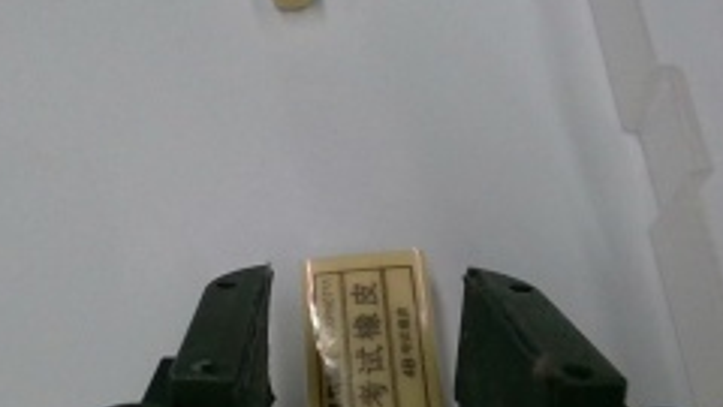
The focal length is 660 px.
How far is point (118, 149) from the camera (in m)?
0.15
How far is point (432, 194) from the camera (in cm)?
13.4
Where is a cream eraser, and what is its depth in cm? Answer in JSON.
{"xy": [375, 405], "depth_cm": 10.6}
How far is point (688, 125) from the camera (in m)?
0.13
